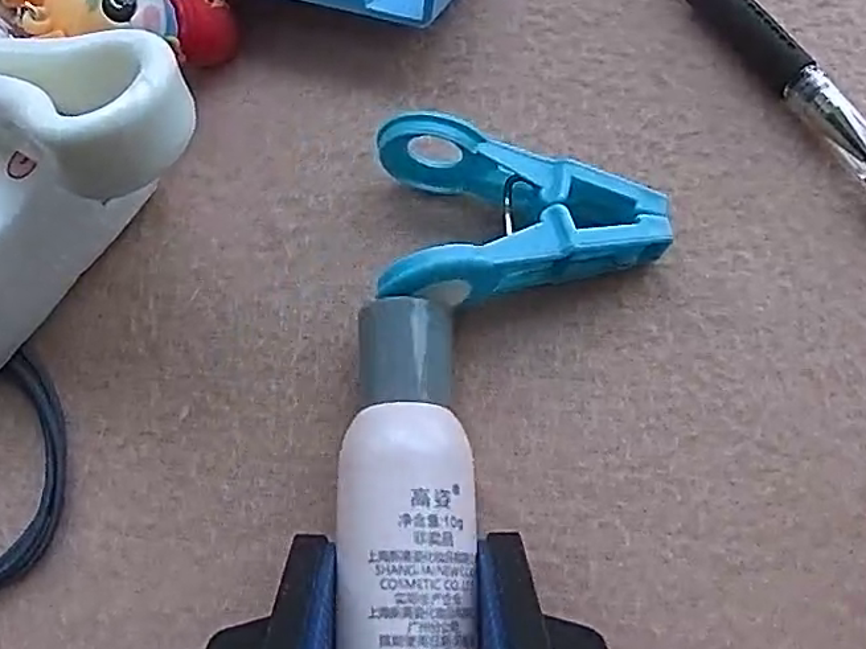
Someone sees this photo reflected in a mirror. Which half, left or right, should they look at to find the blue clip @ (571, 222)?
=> Left
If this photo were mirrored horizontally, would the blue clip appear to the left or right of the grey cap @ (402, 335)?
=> Left
